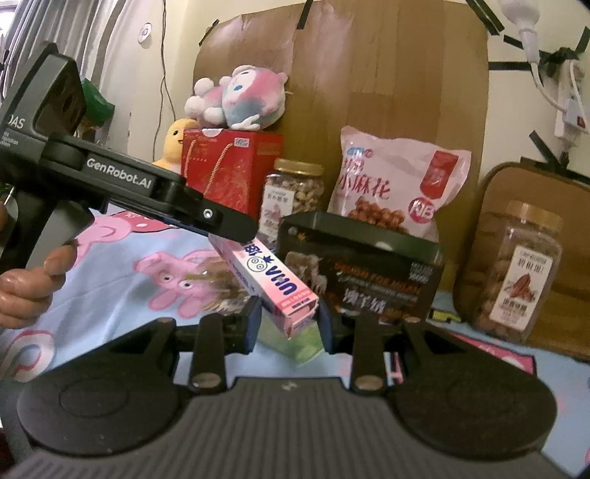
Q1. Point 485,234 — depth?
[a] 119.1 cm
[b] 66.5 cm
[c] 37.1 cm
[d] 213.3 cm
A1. [c]

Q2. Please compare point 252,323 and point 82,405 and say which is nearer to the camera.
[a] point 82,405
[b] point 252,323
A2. [a]

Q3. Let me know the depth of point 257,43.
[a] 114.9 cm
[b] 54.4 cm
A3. [b]

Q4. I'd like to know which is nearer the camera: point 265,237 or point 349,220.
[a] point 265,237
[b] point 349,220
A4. [b]

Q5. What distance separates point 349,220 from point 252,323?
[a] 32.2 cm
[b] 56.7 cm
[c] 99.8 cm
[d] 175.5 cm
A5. [a]

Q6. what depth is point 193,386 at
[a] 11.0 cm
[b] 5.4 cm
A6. [b]

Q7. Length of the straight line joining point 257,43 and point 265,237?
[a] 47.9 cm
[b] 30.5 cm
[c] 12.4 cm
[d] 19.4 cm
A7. [a]

